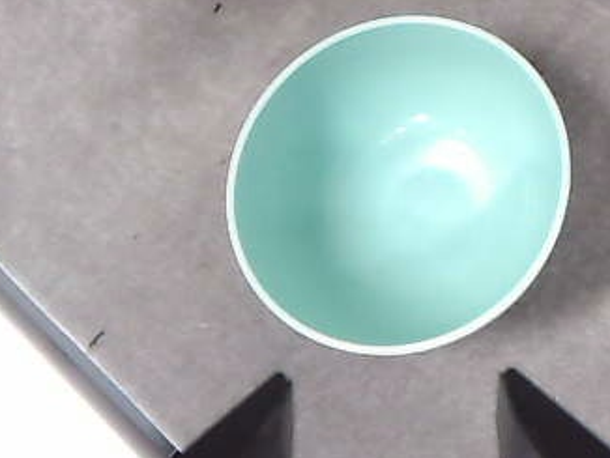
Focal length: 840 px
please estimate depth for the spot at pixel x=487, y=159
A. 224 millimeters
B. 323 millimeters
B. 323 millimeters

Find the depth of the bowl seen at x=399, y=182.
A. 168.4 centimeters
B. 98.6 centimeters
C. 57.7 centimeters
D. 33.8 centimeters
D. 33.8 centimeters

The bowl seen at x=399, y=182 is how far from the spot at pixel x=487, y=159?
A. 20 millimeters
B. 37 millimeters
B. 37 millimeters

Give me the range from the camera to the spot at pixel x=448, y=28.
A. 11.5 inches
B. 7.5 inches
A. 11.5 inches

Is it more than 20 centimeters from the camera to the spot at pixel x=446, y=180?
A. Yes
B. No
A. Yes

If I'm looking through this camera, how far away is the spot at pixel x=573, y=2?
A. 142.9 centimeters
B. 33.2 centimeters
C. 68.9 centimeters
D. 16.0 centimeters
B. 33.2 centimeters

